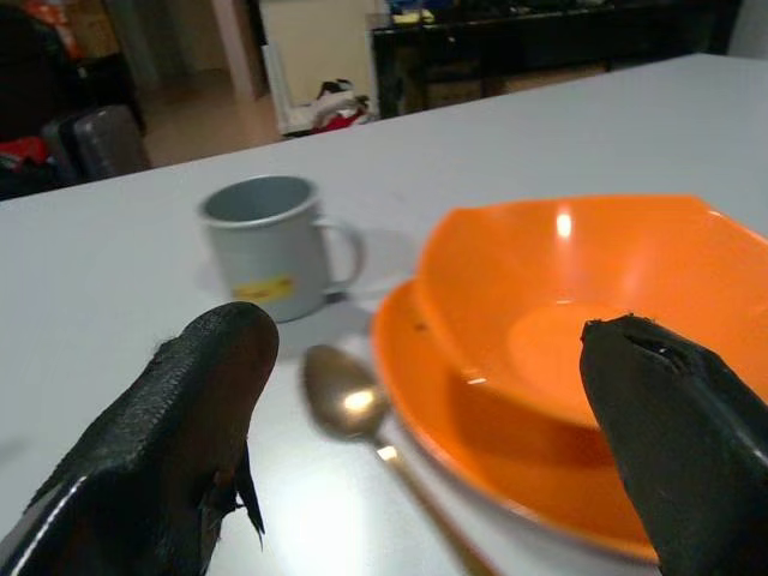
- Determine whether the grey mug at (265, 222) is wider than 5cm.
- yep
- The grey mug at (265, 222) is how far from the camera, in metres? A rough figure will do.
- About 0.28m.
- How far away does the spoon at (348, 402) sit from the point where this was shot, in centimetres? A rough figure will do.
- Roughly 24cm.
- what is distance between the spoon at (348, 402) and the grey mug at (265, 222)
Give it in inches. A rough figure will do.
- It comes to 4in.
